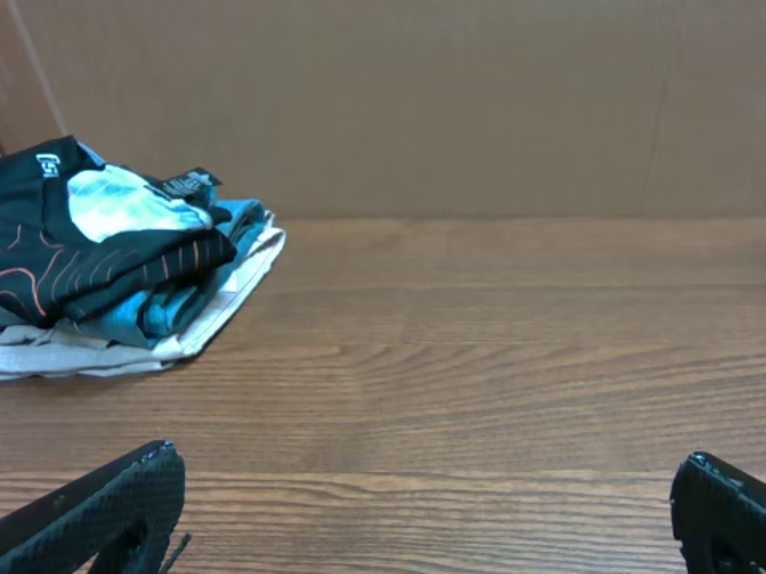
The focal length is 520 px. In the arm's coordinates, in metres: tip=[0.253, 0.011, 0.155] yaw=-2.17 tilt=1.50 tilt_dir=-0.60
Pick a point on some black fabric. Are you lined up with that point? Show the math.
Black fabric: pixel (0, 230)
Where the gripper would land if lowered vertically: below the image
Offset right in the image ≈ -0.297 m
Offset up in the image ≈ 0.258 m
Image right, in the arm's axes = (cos(yaw), sin(yaw)) = (cos(-2.17), sin(-2.17)) = (-0.564, -0.826)
Image up, in the arm's axes = (-sin(yaw), cos(yaw)) = (0.826, -0.564)
Move = offset right × image right + offset up × image up = -0.297 × (-0.564, -0.826) + 0.258 × (0.826, -0.564) = (0.381, 0.100) m
Target = tip + move = (0.253, 0.011) + (0.381, 0.100) = (0.634, 0.111) m
Distance to move = √(0.381² + 0.100²) = 0.394 m
Lined up (within 0.02 m)? 0.394 ≥ 0.02, so no
